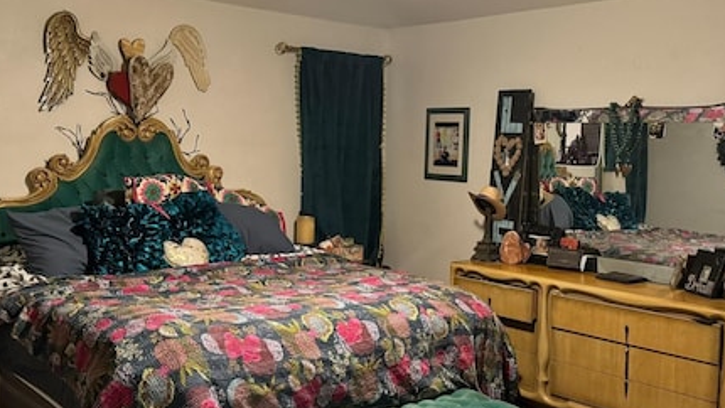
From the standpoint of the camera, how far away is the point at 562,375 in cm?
406

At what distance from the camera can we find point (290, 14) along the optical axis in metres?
5.23

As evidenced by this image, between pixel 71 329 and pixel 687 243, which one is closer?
pixel 71 329

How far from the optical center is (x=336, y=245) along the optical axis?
531cm

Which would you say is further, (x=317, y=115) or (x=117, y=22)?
(x=317, y=115)

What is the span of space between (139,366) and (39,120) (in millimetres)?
2148

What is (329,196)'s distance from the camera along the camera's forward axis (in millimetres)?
5467

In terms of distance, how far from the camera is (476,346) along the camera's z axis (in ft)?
11.2

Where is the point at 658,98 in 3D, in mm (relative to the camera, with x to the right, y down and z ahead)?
(1610, -573, 4126)

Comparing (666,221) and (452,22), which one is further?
(452,22)

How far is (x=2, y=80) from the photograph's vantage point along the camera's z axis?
410cm

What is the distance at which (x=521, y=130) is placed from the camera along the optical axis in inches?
191

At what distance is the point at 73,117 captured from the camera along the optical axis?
436 cm

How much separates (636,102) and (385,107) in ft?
6.88

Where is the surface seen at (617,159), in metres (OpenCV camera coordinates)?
(1.44, -0.25, 4.30)

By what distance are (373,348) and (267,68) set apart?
2.66m

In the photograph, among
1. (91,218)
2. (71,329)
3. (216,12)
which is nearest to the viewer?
(71,329)

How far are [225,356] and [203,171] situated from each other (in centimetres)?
231

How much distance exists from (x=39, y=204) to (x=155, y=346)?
1909mm

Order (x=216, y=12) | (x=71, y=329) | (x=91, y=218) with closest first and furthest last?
1. (x=71, y=329)
2. (x=91, y=218)
3. (x=216, y=12)

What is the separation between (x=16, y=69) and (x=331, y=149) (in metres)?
2.12

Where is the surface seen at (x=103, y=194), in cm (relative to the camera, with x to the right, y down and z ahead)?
(-145, -5, 437)

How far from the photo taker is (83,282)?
3526mm
